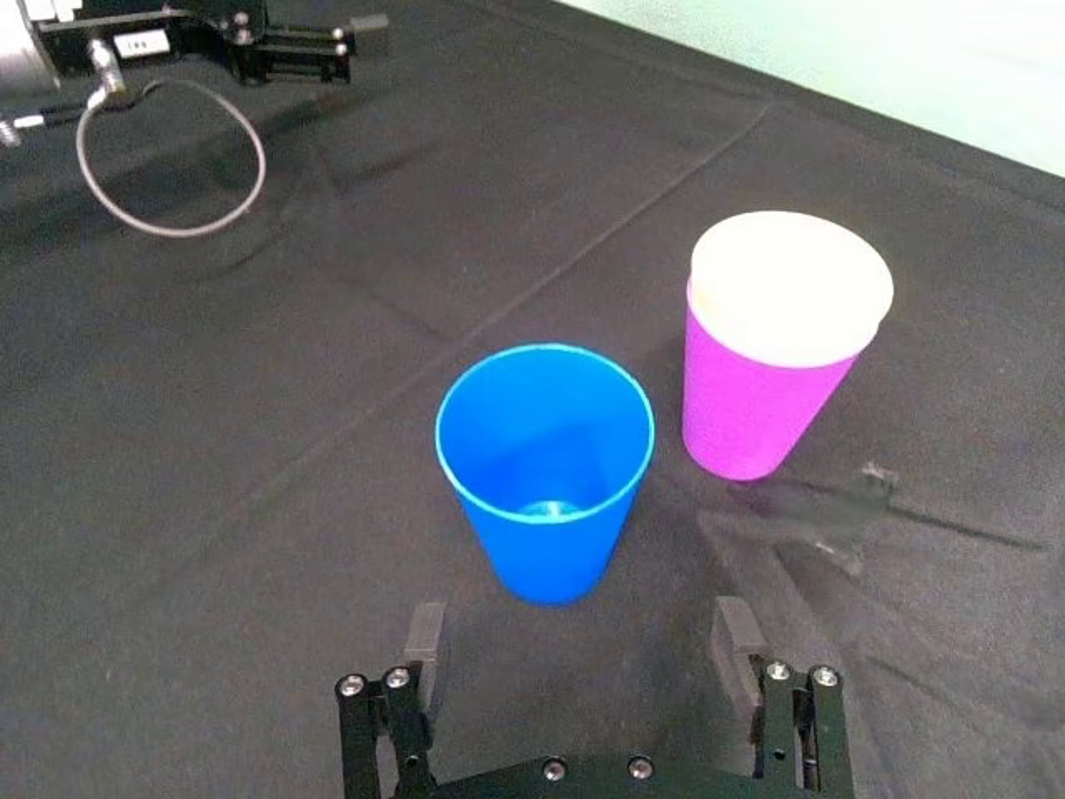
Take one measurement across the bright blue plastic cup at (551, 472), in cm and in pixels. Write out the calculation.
Real span ~ 6.0 cm
Edge pixels: (436, 425), (629, 504)
Span in pixels = sqrt((629 - 436)**2 + (504 - 425)**2) = 209 px
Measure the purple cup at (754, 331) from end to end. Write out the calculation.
Real span ~ 9.6 cm
Edge pixels: (682, 432), (833, 224)
Span in pixels = sqrt((833 - 682)**2 + (432 - 224)**2) = 257 px
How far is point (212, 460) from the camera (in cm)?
28.7
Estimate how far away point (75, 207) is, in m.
0.409
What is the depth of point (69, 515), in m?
0.272
